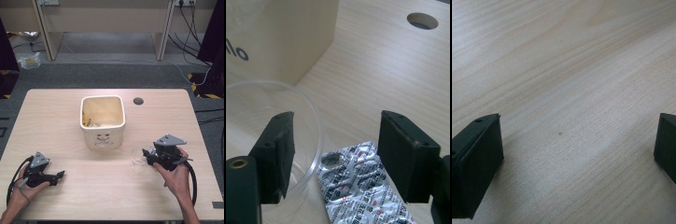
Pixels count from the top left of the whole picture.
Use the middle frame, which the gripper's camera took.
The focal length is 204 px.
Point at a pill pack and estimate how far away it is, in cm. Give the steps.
Pixel: (354, 186)
Edge pixels: (324, 201), (389, 183)
Size in the image = √((389 − 324)² + (201 − 183)²) = 67 px
Actual size ≈ 5.4 cm
Distance from the camera = focal length × actual size / size in the image = 204 × 5.4 / 67 = 16.4 cm
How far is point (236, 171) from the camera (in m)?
0.063
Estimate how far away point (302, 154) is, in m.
0.191
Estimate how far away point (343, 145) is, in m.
0.196
